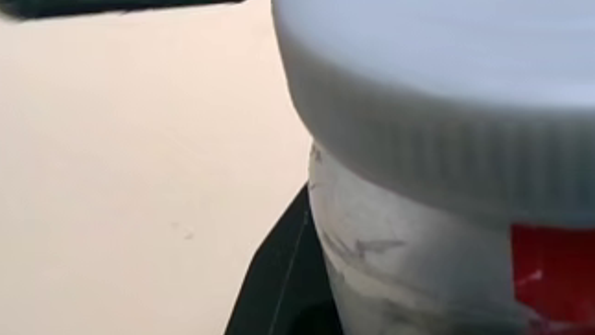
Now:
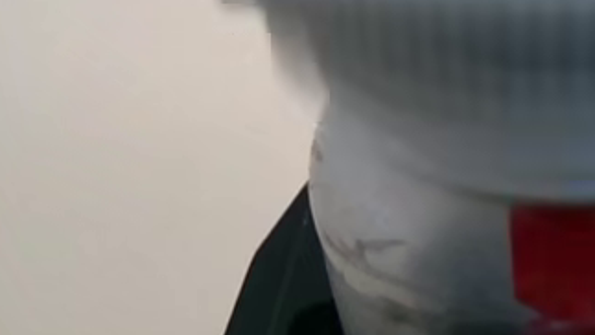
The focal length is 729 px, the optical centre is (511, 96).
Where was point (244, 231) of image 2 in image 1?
[250, 227]
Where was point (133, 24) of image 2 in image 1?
[151, 22]
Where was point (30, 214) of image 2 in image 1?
[43, 206]
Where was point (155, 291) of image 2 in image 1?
[161, 285]
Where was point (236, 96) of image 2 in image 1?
[248, 94]
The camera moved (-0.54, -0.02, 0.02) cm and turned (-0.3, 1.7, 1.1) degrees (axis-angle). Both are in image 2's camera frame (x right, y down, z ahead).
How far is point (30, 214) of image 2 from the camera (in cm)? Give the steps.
Match in image 1: (43, 206)
Lens distortion: too large to triangulate
Depth by eye ≈ 25.8 cm
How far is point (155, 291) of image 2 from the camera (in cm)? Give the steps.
Match in image 1: (161, 285)
Lens distortion: small
Without the rotation = (161, 285) rotated by (0.3, -1.7, -1.1) degrees = (138, 291)
Disparity in x = 138 - 155 = -17 px
Pixels from centre = 138 - 511 = -373 px
Depth = (focal length · move right - pixels from centre · move ahead) / disparity = (729 · (-0.54) - (-373) · 0.02) / (-17) = (-393.66 - (-7.46)) / (-17) = -386.2 / (-17) = 22.7 cm
